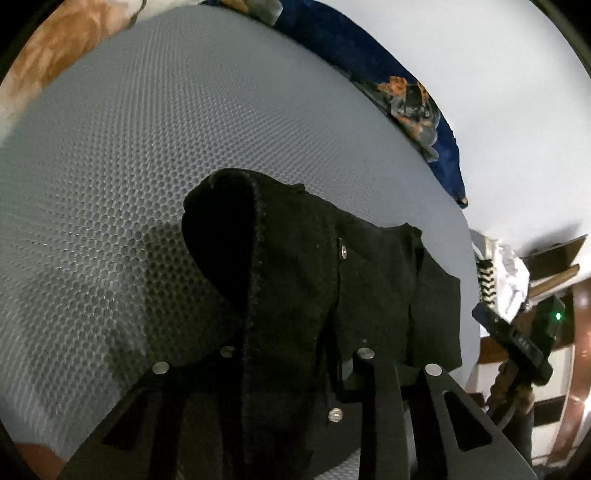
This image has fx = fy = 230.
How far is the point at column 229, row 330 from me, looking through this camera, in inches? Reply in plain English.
Measured from the camera, the point at column 229, row 330 is 5.1in away.

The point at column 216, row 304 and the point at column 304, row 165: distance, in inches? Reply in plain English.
Going straight from the point at column 216, row 304 to the point at column 304, row 165 covers 5.9in.

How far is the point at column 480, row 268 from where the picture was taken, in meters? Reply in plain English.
From where the picture was taken, the point at column 480, row 268 is about 0.863m away.

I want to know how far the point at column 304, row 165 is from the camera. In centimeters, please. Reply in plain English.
The point at column 304, row 165 is at a depth of 21.0cm.

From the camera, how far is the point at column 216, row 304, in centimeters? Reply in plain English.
Measured from the camera, the point at column 216, row 304 is 12.8cm away.

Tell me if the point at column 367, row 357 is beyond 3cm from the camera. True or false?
True

